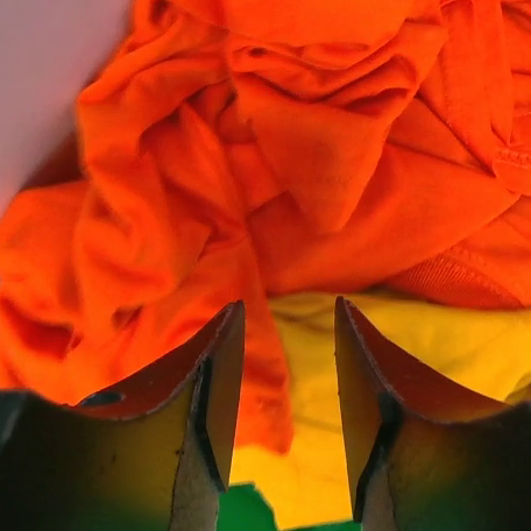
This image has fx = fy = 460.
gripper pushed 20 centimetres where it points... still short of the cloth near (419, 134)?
no
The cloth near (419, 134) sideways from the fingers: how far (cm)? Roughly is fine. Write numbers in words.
right five centimetres
